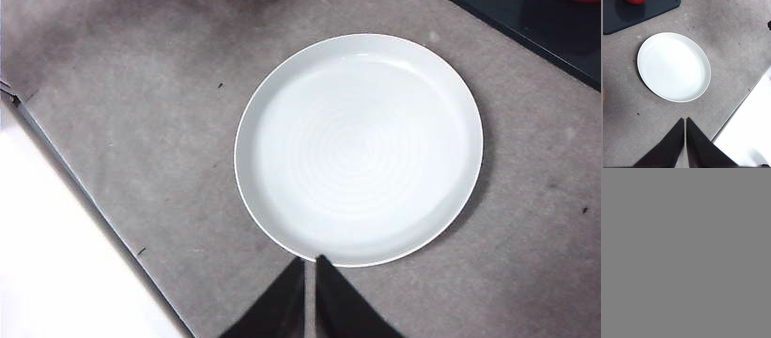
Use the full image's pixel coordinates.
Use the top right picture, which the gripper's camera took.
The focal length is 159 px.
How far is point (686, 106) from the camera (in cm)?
37.6
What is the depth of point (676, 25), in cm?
45.8
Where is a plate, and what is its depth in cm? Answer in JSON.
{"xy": [674, 67], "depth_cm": 39.9}
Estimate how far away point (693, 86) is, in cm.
40.0
